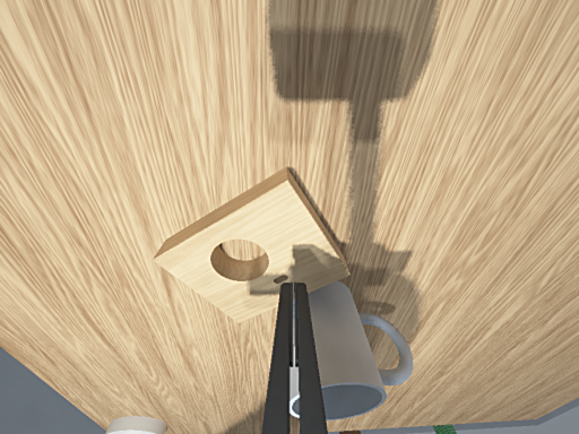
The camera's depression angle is 57°.
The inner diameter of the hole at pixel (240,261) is 4.1 cm.
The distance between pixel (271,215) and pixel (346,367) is 11.0 cm.
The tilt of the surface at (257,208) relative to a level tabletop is 0°.
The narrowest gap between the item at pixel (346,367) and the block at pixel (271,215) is 1.0 cm.
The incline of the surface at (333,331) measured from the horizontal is 90°.
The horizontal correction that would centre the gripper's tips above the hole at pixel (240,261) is 3.8 cm.
